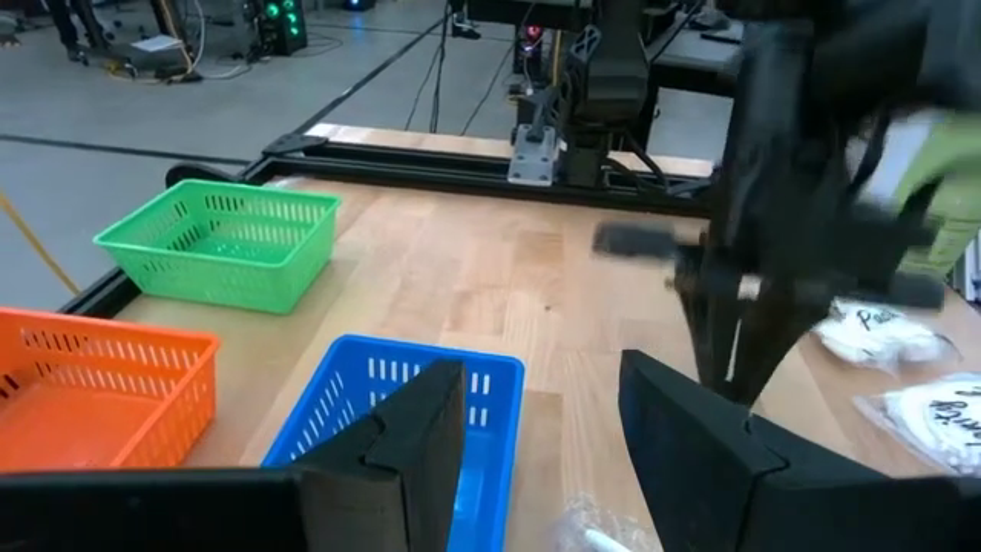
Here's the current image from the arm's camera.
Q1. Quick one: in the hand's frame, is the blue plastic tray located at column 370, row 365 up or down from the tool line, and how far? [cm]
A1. 9.3 cm down

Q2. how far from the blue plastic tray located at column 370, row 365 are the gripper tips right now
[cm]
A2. about 20.8 cm

